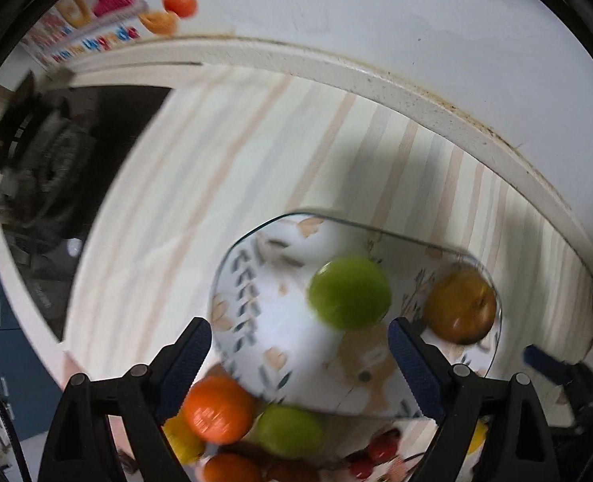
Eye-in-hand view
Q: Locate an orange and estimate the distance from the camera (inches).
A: <217, 409>, 6.0 inches
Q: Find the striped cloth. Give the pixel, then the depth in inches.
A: <217, 180>, 9.2 inches
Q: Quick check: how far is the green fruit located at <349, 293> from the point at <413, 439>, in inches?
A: Around 8.0 inches.
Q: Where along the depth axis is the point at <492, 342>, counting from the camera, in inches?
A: Around 6.7 inches.
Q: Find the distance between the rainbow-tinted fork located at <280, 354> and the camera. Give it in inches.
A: This photo doesn't show any rainbow-tinted fork.
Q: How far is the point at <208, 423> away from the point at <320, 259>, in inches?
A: Around 6.7 inches.
